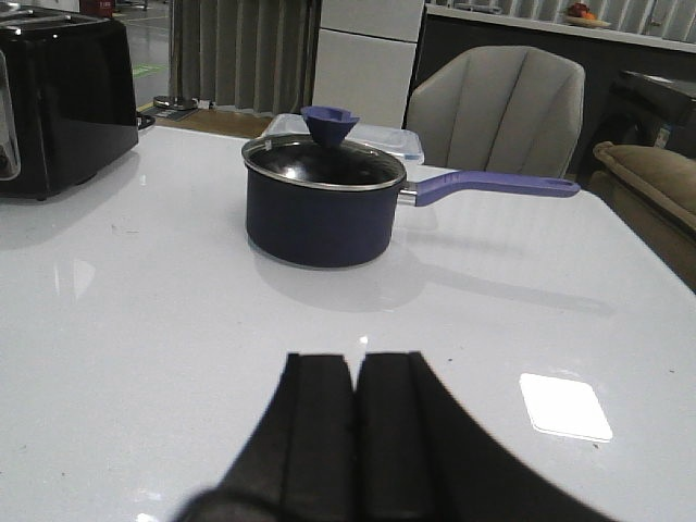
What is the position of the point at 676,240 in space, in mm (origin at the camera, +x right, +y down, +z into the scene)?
(808, -18, 1314)

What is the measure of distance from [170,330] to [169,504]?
15.6cm

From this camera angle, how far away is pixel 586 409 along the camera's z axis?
40.3 cm

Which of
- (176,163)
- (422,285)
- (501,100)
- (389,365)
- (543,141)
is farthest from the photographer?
(501,100)

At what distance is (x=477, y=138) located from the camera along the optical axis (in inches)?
62.43

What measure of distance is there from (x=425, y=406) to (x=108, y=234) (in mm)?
519

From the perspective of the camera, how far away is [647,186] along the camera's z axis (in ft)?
4.853

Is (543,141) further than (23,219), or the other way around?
(543,141)

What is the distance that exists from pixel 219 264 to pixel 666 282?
0.509 meters

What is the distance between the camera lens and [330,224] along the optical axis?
0.518 meters

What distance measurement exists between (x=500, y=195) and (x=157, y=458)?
25.85 inches

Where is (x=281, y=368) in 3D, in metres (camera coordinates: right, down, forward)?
(-0.047, 0.088, 0.396)

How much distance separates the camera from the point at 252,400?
36.2 cm

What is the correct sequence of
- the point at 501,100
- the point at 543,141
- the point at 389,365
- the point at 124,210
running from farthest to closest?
the point at 501,100 > the point at 543,141 > the point at 124,210 > the point at 389,365

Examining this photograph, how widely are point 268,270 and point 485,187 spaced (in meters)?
0.253

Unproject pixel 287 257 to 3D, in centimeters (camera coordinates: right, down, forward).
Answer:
(-5.8, 0.9, 54.2)

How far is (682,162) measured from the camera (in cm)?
147.2

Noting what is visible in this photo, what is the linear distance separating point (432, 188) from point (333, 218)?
131mm

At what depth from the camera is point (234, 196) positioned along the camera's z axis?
2.233 ft

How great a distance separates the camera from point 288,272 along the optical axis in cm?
52.7

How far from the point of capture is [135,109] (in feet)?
2.494

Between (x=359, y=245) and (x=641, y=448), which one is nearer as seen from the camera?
(x=641, y=448)

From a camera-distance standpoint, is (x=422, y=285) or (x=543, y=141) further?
(x=543, y=141)
